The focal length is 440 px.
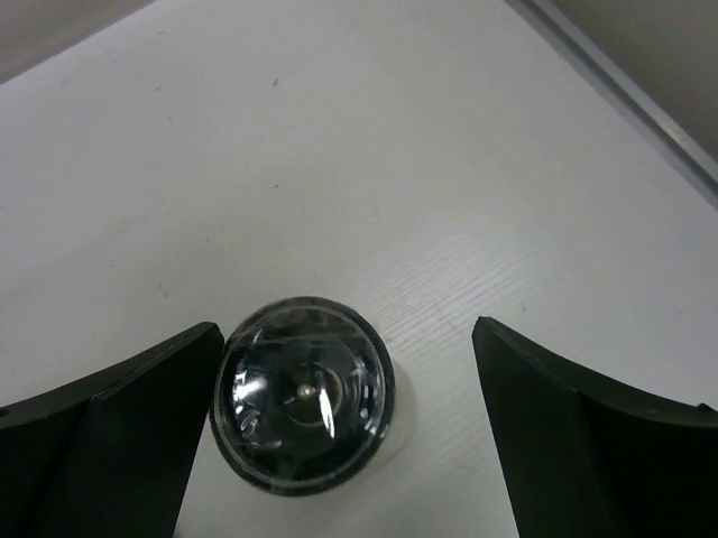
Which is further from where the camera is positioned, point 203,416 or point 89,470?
point 203,416

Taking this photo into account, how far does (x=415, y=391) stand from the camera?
0.266 metres

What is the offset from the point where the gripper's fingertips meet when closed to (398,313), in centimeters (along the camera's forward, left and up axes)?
(13.1, -2.9, -0.6)

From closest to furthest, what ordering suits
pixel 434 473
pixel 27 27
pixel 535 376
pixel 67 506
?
pixel 67 506 → pixel 535 376 → pixel 434 473 → pixel 27 27

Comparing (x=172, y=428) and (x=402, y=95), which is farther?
(x=402, y=95)

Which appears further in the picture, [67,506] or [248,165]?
[248,165]

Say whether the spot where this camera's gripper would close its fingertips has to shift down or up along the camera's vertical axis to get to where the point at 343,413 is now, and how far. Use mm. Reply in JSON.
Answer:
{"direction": "down", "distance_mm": 24}

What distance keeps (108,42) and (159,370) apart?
38.0 centimetres

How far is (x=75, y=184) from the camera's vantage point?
0.328 m

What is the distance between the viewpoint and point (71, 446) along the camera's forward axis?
7.2 centimetres

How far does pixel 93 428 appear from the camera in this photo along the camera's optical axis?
0.078 meters

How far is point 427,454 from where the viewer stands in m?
0.255

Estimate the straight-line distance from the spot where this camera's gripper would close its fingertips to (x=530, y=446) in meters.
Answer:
0.068

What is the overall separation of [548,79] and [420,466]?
28.3cm

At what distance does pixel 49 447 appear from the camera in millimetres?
68

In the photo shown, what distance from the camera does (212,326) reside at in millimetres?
143

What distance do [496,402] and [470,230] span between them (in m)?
0.182

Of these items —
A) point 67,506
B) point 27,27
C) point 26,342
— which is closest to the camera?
point 67,506

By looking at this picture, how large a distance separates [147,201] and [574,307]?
0.987ft

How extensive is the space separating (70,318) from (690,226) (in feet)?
1.364

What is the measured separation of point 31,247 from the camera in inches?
12.45

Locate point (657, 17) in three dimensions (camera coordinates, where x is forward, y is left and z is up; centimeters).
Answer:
(30.1, -20.5, 17.7)

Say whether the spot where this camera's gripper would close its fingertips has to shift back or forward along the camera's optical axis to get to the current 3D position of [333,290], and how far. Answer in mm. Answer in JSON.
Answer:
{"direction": "forward", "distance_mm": 139}

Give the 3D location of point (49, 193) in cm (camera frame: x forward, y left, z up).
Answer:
(32.8, 23.4, 6.0)

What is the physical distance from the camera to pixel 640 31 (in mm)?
317

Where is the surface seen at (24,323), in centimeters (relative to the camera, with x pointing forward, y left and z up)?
(29.9, 23.1, -3.5)

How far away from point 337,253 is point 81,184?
20.4cm
